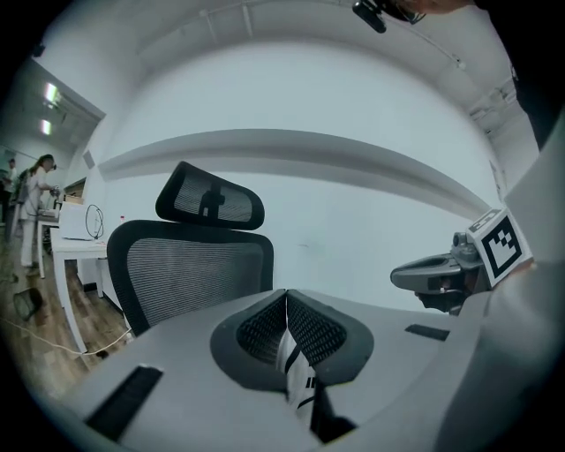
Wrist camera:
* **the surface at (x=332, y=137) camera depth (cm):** 50
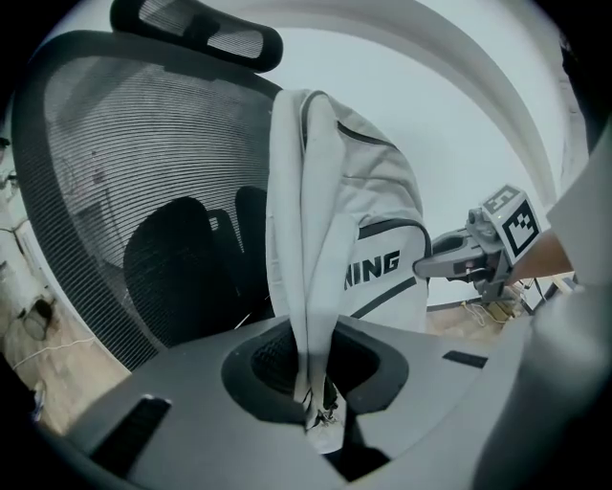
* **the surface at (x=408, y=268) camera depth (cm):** 19
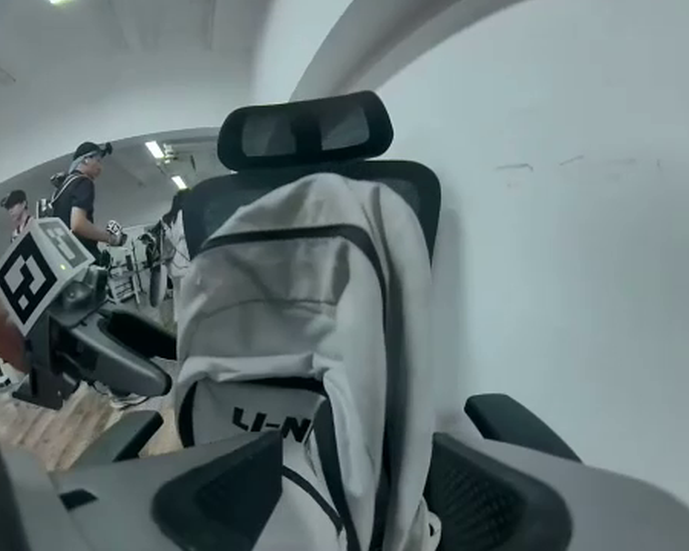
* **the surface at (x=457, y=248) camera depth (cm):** 48
